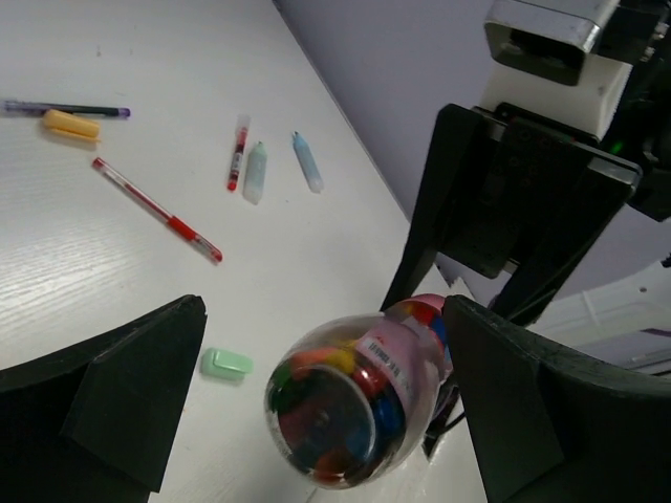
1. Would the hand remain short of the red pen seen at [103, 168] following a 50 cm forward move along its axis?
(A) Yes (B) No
B
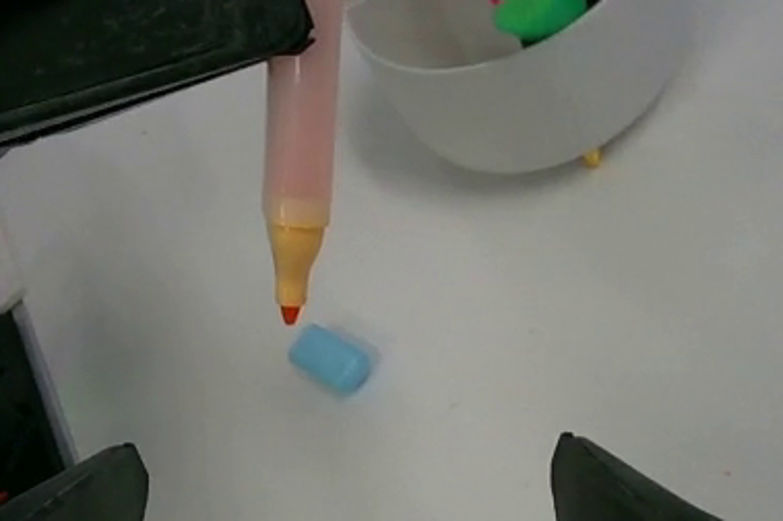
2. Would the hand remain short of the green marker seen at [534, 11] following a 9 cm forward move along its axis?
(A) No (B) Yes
B
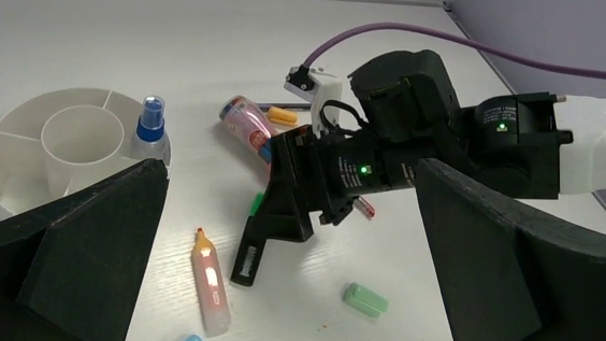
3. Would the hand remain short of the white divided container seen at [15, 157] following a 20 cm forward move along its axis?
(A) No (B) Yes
A
